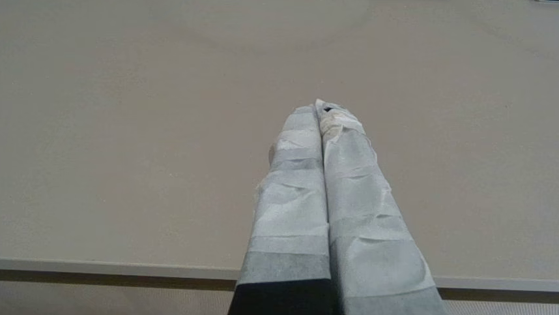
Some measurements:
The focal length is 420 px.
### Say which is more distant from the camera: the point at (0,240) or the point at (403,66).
The point at (403,66)

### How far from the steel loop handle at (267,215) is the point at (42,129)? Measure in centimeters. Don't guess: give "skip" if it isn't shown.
skip

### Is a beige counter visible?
Yes

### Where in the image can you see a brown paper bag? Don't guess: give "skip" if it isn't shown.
skip

